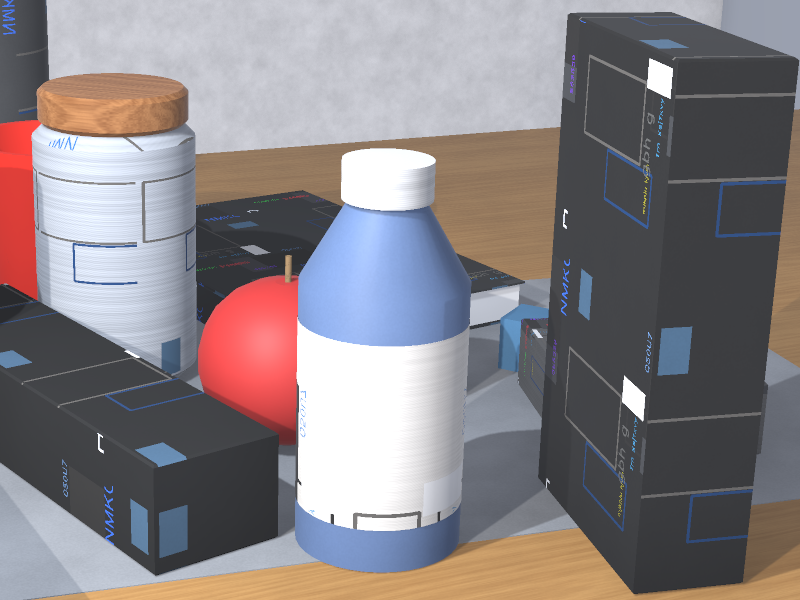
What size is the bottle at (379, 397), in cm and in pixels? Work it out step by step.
Real size ~ 13.8 cm
Endpoints: (372, 571), (390, 148)
Size in the image = sqrt((390 - 372)**2 + (571 - 148)**2) = 423 px
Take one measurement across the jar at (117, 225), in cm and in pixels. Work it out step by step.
Real size ~ 6.5 cm
Endpoints: (35, 226), (195, 225)
Size in the image = sqrt((195 - 35)**2 + (226 - 225)**2) = 160 px
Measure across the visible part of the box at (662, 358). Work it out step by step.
Real size ~ 18.9 cm
Endpoints: (647, 592), (684, 17)
Size in the image = sqrt((684 - 647)**2 + (592 - 17)**2) = 576 px
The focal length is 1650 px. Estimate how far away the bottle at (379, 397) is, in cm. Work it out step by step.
Distance from the camera = focal length * real size / size in the image = 1650 * 13.8 / 423 = 53.8 cm
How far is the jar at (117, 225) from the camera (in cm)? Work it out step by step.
Distance from the camera = focal length * real size / size in the image = 1650 * 6.5 / 160 = 67.0 cm
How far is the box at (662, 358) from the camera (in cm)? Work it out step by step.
Distance from the camera = focal length * real size / size in the image = 1650 * 18.9 / 576 = 54.1 cm
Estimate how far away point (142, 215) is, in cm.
65.7
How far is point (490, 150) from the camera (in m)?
1.134
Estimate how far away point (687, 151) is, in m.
0.486
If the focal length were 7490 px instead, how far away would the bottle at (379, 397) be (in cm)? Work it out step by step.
Distance from the camera = focal length * real size / size in the image = 7490 * 13.8 / 423 = 244.4 cm
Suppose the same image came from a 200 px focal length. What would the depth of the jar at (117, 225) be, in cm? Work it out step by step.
Distance from the camera = focal length * real size / size in the image = 200 * 6.5 / 160 = 8.1 cm
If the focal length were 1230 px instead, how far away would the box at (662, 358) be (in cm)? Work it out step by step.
Distance from the camera = focal length * real size / size in the image = 1230 * 18.9 / 576 = 40.4 cm
